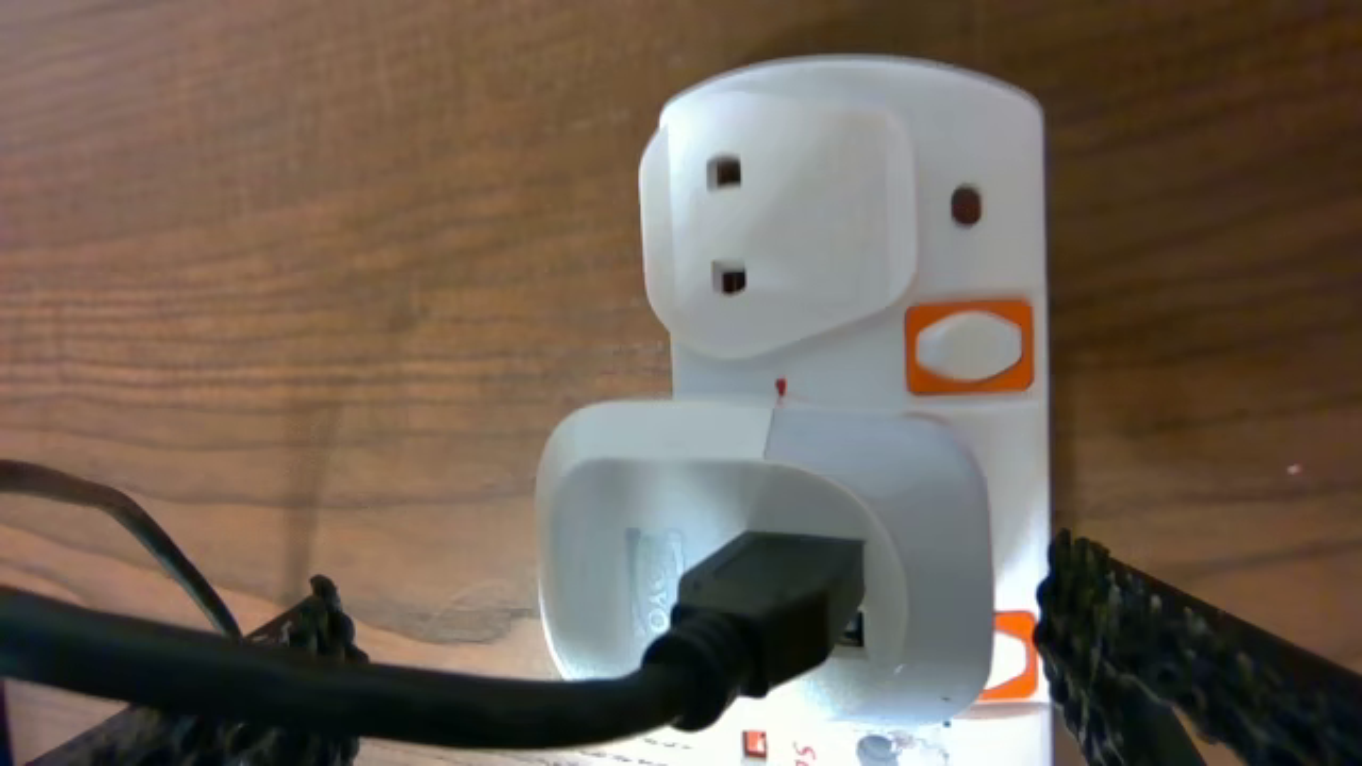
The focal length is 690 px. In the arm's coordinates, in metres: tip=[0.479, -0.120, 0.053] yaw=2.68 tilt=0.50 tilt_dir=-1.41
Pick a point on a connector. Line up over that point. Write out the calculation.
Connector: pixel (769, 596)
Where the gripper would land: (680, 624)
Error right in the picture ~ 0.017 m
Error up in the picture ~ 0.014 m
Picture right, in the arm's axes = (cos(yaw), sin(yaw)) = (cos(2.68), sin(2.68)) = (-0.895, 0.445)
Picture up, in the arm's axes = (-sin(yaw), cos(yaw)) = (-0.445, -0.895)
Move = error right * picture right + error up * picture up = 0.017 * (-0.895, 0.445) + 0.014 * (-0.445, -0.895) = (-0.021, -0.005) m
New position = tip + move = (0.479, -0.120) + (-0.021, -0.005) = (0.458, -0.125) m
Distance to move = sqrt((-0.021)**2 + (-0.005)**2) = 0.022 m
Lined up before the move (within 0.02 m)? 0.022 >= 0.02, so no
